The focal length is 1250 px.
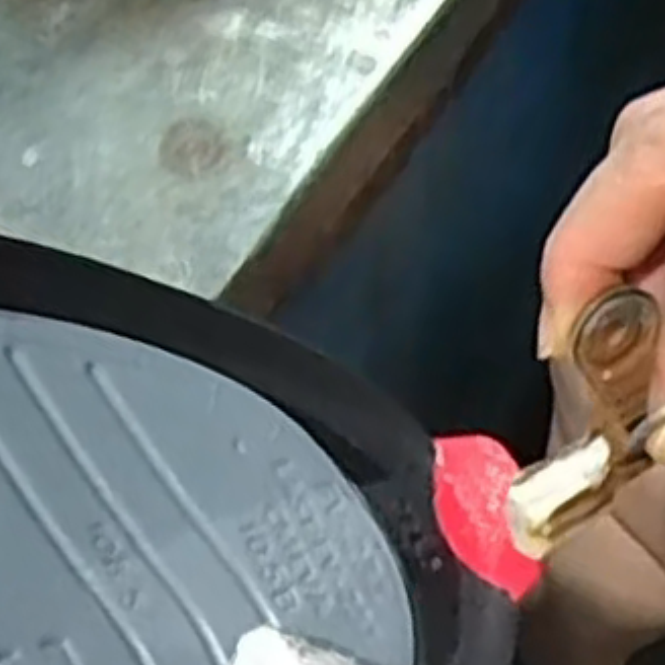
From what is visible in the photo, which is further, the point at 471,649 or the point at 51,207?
the point at 51,207

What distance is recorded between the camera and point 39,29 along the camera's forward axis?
0.42m

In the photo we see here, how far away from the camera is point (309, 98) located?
1.307 ft

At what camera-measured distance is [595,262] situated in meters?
0.23

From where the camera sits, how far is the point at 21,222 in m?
0.39

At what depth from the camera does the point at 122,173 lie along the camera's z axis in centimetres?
39.1

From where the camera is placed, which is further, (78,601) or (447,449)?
(447,449)

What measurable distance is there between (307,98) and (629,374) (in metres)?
0.19

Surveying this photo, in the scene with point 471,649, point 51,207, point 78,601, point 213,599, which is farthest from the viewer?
point 51,207

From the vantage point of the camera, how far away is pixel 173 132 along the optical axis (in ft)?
1.30

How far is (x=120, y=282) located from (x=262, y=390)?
0.127 feet

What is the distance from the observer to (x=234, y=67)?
0.41 m

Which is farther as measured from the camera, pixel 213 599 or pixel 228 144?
pixel 228 144

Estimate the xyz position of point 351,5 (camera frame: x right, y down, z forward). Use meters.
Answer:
(0.006, -0.110, 0.414)

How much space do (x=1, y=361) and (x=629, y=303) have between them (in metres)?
0.12

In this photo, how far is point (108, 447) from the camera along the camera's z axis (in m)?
0.23

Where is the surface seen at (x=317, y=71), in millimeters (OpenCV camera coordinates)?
(-5, -84, 402)

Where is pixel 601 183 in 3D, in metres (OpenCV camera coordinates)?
(0.049, -0.027, 0.226)

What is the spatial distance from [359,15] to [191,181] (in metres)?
0.08

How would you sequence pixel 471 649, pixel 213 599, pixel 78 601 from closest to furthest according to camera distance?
pixel 78 601
pixel 213 599
pixel 471 649

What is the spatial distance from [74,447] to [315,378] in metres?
0.06

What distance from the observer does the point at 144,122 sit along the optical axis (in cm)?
39.7
